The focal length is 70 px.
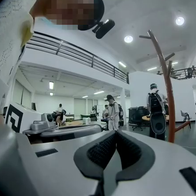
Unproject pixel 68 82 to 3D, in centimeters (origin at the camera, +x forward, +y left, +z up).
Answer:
(366.5, 165.3, 84.5)

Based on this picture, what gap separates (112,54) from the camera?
15.437 ft

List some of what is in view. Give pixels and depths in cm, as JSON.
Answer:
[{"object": "pole", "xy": [170, 105], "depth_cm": 20.6}]

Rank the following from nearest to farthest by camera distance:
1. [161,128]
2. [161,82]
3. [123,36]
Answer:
[161,128] → [161,82] → [123,36]

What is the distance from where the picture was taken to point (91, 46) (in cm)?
341.4

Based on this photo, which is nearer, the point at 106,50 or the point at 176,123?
the point at 176,123

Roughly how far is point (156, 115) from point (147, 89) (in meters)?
3.528

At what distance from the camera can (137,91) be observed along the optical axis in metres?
4.292

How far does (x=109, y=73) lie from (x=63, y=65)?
2573 mm

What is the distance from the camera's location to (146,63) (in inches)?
252.80

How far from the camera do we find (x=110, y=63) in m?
3.905

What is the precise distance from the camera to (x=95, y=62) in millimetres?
3356

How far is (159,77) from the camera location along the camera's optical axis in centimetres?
314.6

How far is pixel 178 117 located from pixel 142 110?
239.0 cm

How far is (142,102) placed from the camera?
152.78 inches

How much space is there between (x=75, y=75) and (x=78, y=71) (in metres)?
0.256

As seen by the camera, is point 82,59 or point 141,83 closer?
point 82,59

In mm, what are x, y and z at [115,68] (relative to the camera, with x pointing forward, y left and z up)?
(4243, -1092, 2057)
